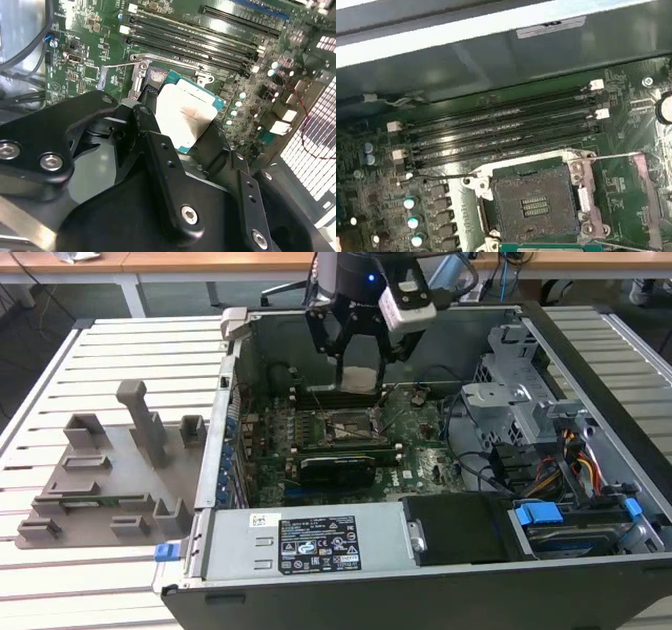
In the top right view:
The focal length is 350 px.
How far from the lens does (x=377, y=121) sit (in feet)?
0.92

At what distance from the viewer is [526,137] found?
26.4 cm

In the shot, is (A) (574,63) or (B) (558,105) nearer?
(A) (574,63)

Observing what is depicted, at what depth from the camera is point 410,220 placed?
0.26m

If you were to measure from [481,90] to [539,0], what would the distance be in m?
0.16

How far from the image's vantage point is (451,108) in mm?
273

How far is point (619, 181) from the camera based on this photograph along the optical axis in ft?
0.84

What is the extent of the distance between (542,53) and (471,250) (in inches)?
6.26

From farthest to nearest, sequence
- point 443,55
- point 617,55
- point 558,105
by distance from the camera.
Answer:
point 558,105 > point 617,55 > point 443,55

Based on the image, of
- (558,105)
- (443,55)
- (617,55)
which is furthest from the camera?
(558,105)

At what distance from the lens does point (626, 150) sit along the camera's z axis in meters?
0.26

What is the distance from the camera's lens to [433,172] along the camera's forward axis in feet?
0.89

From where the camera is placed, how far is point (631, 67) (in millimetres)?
260

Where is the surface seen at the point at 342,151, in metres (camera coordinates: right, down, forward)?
(-0.126, 0.020, 0.282)

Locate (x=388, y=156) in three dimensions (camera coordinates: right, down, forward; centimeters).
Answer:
(-8.9, 2.4, 27.7)

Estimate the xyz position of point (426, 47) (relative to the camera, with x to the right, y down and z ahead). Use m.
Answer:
(-0.025, -0.026, 0.121)

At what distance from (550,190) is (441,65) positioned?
4.88 inches

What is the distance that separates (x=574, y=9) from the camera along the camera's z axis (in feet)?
0.38

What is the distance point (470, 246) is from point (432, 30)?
0.626ft

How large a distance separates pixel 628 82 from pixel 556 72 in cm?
5.6

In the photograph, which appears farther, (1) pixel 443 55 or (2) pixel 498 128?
(2) pixel 498 128

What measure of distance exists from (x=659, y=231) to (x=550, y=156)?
0.10 metres

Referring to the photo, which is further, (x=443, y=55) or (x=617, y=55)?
(x=617, y=55)
